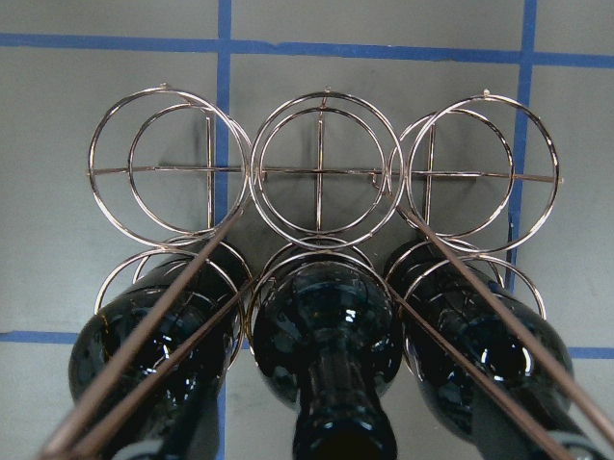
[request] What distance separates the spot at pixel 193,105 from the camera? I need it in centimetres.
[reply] ~34 centimetres
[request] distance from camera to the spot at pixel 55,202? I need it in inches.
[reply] ~14 inches
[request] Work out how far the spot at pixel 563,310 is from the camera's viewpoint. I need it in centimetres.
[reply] ~37 centimetres
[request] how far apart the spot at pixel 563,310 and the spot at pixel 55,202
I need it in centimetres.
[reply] ~43 centimetres
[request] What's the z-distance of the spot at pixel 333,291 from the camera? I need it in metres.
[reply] ~0.20 metres
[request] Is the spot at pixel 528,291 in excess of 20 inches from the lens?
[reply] no
